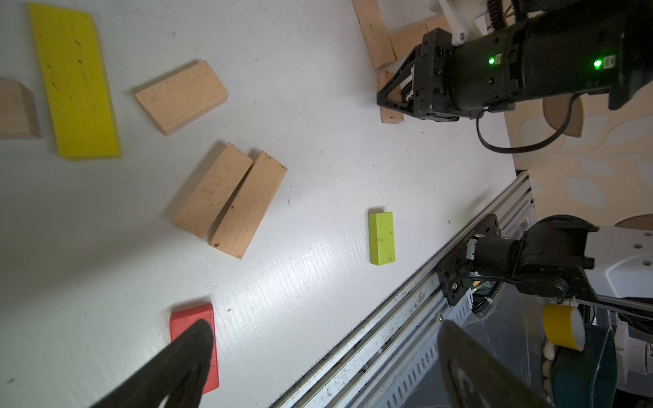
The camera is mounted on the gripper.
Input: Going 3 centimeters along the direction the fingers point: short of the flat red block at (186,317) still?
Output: Yep.
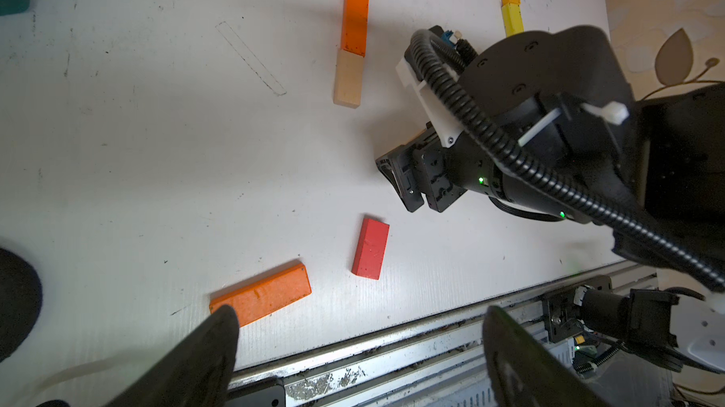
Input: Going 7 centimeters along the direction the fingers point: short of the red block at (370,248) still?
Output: Yep.
